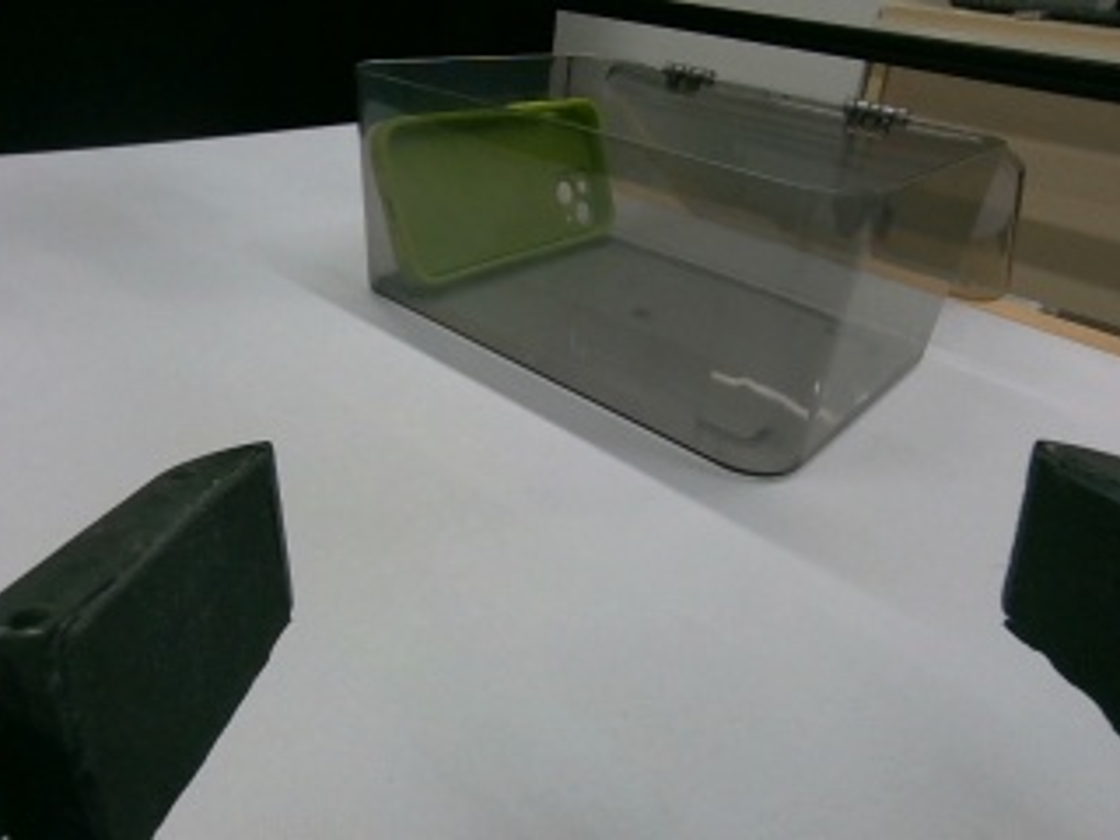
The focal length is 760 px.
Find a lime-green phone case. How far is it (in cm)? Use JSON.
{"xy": [491, 173], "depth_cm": 27.9}
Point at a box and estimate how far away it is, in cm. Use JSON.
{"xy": [698, 236], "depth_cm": 23.2}
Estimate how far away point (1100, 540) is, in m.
0.077
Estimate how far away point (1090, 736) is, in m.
0.178
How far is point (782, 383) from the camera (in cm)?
23.9
